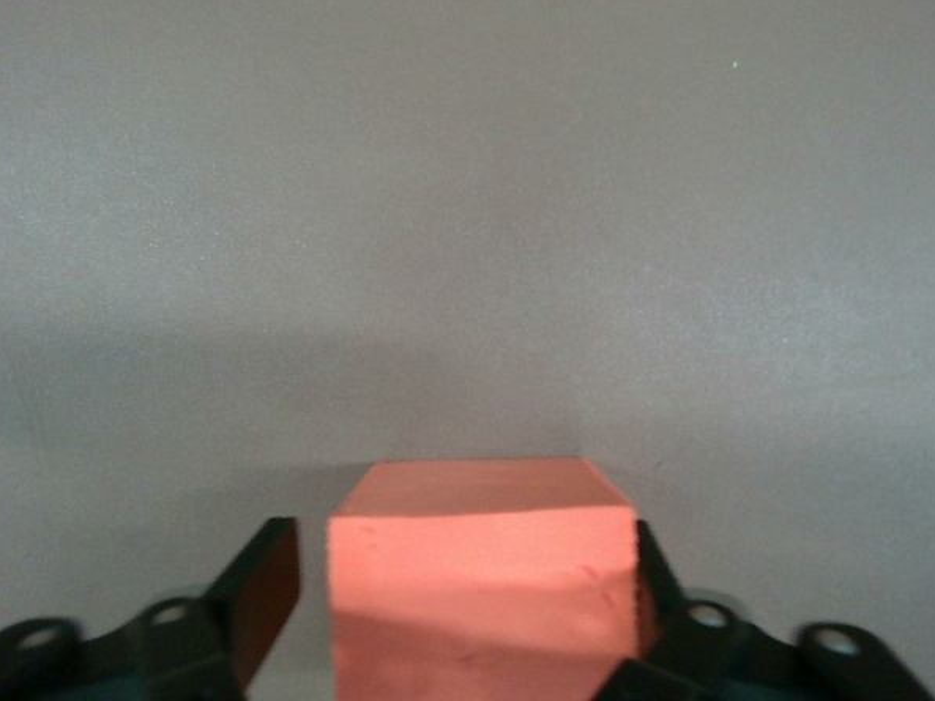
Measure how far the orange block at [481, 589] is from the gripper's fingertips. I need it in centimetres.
About 5 centimetres.
